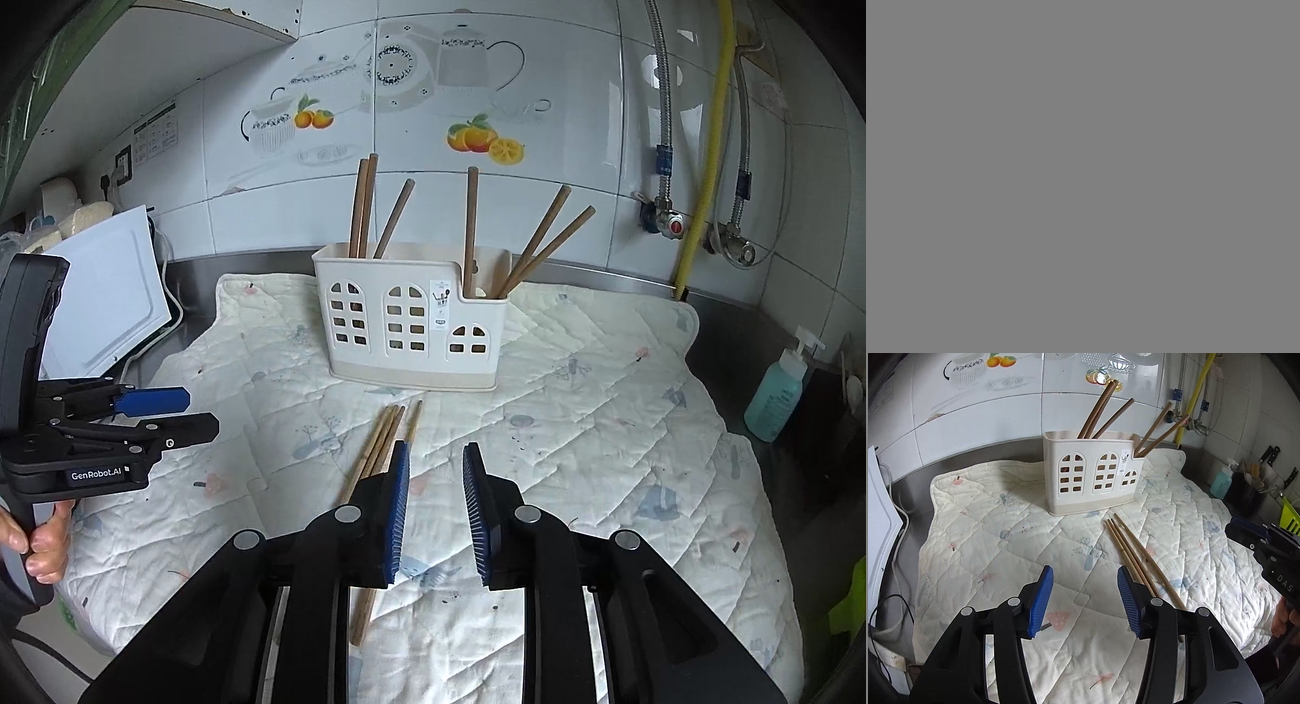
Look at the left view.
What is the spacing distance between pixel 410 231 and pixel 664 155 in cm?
36.8

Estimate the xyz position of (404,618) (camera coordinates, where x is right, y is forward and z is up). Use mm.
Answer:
(-18, 166, -157)

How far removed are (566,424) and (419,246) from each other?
0.789 feet

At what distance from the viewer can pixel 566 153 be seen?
33.8 cm

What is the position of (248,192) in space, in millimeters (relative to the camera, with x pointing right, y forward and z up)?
(-301, 430, 289)

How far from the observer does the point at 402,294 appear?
30.5 centimetres

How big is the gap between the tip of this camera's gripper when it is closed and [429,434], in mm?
179

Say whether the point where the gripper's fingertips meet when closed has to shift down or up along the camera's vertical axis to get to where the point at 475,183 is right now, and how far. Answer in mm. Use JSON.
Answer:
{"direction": "up", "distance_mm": 164}

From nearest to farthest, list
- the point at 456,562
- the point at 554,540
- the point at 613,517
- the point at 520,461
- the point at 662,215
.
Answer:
the point at 554,540 < the point at 456,562 < the point at 613,517 < the point at 520,461 < the point at 662,215

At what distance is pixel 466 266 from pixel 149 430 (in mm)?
256

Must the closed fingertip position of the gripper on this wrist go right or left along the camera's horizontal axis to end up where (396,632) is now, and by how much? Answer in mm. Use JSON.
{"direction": "left", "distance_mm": 23}

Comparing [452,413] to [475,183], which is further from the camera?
[452,413]

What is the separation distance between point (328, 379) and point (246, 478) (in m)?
0.157

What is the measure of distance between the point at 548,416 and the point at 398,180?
1.161 ft

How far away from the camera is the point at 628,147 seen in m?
0.309

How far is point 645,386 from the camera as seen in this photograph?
368mm

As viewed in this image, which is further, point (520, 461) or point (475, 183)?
point (520, 461)

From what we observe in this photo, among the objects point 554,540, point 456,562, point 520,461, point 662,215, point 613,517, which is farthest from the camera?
point 662,215

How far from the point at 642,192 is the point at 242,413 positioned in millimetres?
568

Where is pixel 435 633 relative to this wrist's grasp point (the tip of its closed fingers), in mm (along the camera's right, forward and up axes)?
(1, 28, -126)

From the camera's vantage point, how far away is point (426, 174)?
0.389 meters

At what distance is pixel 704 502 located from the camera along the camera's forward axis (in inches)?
8.35

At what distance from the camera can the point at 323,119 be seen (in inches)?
14.06

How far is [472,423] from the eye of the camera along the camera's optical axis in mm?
318

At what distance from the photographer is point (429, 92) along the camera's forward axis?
321 mm

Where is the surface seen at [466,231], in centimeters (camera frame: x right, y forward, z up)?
(2.6, 23.6, 10.3)
